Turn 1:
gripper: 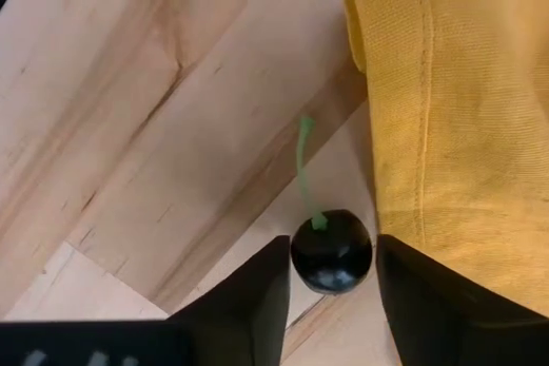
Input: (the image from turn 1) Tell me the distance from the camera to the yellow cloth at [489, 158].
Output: The yellow cloth at [489, 158] sits about 90 millimetres away.
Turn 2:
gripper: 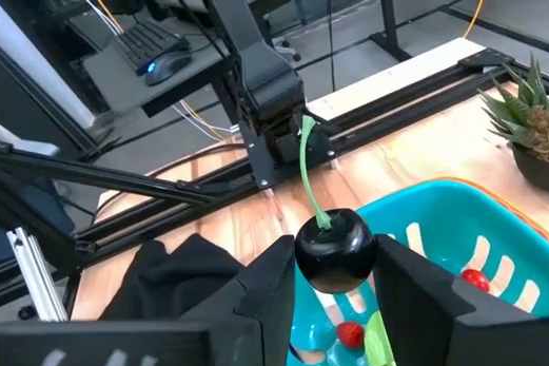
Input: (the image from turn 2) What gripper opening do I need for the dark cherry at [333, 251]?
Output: It's about 24 millimetres across.
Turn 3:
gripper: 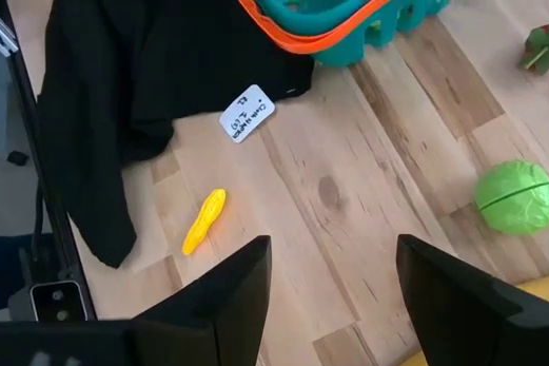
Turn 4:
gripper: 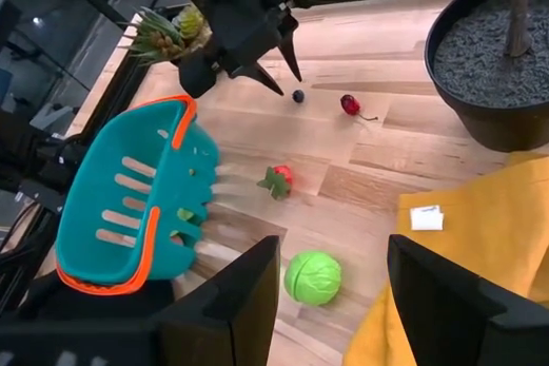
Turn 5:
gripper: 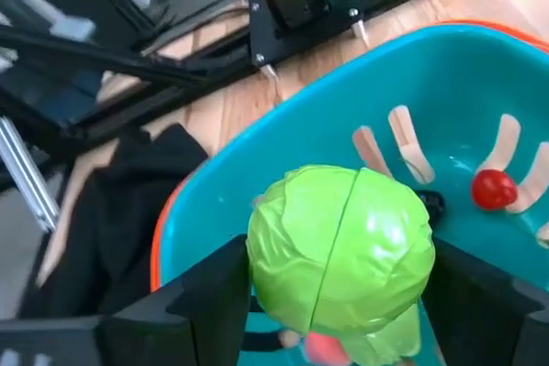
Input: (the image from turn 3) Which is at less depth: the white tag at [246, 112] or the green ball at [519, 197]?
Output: The green ball, by the look of it.
